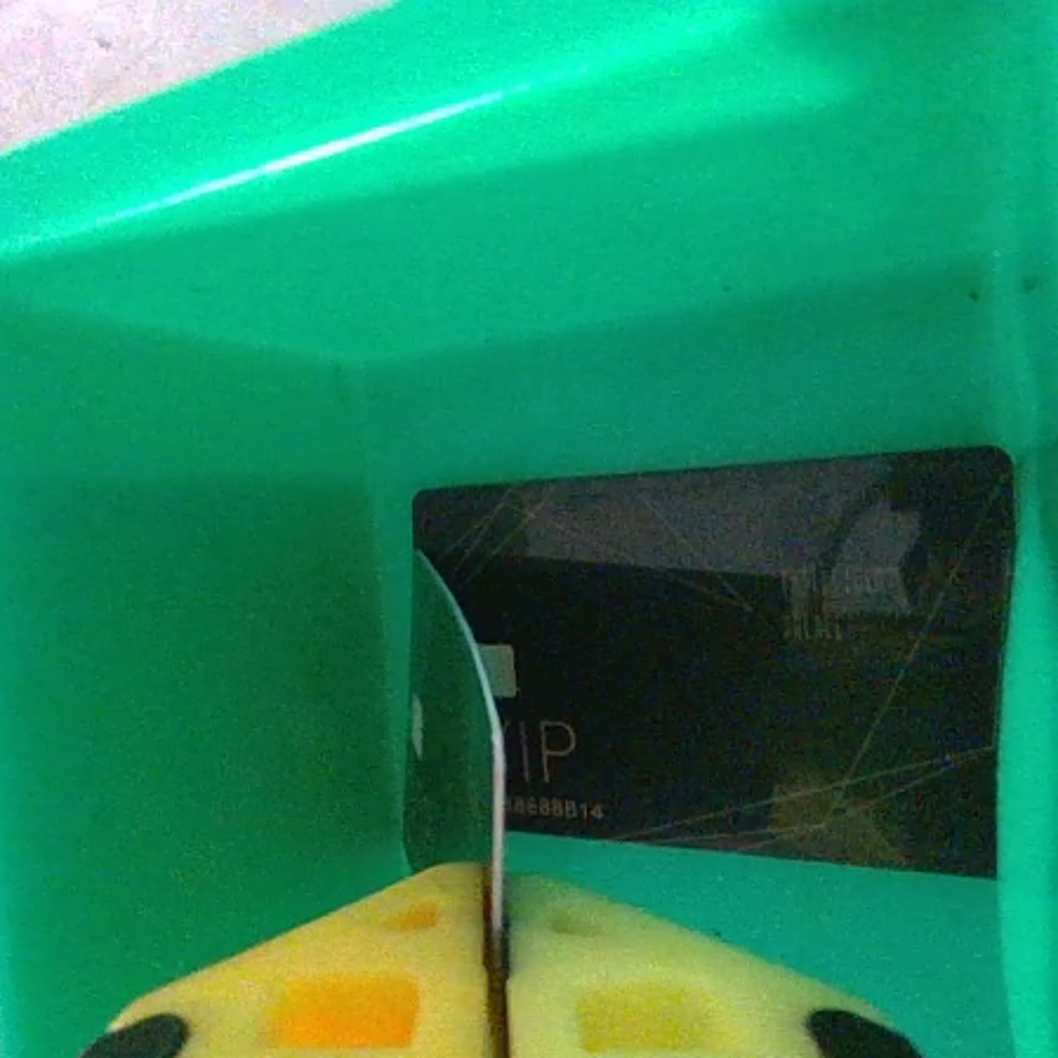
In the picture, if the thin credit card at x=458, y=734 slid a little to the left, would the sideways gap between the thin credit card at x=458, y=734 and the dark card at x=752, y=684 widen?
yes
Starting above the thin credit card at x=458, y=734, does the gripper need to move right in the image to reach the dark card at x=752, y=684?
yes
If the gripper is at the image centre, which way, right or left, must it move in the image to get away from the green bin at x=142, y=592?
right
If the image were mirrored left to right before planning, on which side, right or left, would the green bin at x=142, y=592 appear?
right
